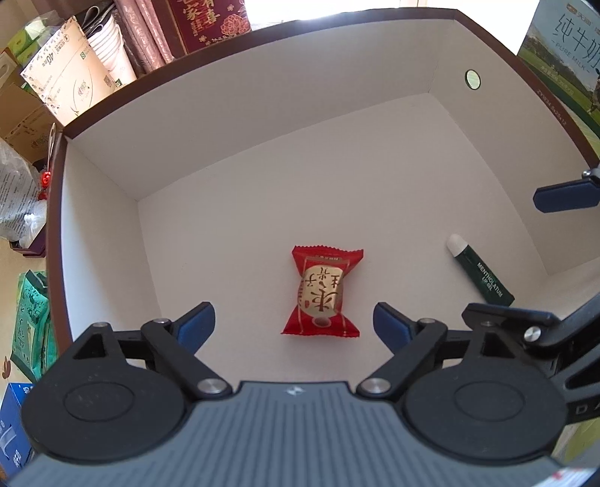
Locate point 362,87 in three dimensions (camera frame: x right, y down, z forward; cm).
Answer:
(5.6, -13.8, 21.0)

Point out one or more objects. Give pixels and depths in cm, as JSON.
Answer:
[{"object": "lip gel tube", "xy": [480, 275], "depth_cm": 18.2}, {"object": "box", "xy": [263, 112], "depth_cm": 20.4}, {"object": "red snack packet", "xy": [321, 292], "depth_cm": 16.7}]

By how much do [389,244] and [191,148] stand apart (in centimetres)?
17.6

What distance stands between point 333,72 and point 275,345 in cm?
21.0

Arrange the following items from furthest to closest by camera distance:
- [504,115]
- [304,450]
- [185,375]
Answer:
[504,115], [185,375], [304,450]

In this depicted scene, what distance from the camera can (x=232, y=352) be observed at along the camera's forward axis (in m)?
0.18

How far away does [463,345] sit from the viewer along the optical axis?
0.263 feet

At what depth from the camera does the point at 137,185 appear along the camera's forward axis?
21.4 cm

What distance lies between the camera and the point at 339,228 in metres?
0.20

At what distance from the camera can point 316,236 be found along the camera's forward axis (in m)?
0.20

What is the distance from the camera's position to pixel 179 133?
19.1 cm

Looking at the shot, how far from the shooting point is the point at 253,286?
195mm

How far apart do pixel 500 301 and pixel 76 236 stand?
0.996ft

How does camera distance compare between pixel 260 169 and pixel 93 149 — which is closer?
pixel 93 149

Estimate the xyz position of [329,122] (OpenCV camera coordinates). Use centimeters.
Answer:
(2.8, -11.1, 23.2)

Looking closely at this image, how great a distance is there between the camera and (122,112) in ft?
0.48

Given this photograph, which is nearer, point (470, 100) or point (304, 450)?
point (304, 450)

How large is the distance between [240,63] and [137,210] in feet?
0.53
